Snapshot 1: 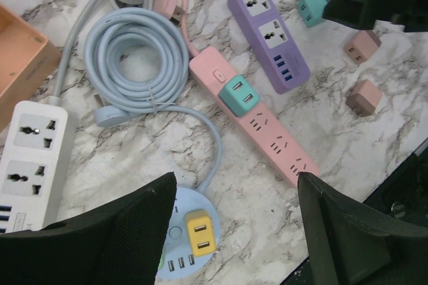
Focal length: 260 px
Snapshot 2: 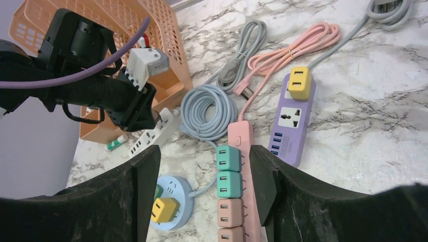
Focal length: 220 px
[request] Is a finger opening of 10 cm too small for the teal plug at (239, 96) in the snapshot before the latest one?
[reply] Nope
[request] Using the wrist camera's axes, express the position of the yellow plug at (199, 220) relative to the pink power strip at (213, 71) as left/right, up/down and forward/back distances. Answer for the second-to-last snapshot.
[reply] Left: 0.6 cm; down: 17.4 cm; back: 6.0 cm
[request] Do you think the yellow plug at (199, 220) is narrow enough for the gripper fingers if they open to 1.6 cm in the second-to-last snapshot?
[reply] Nope
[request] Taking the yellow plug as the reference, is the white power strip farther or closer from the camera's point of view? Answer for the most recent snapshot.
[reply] Farther
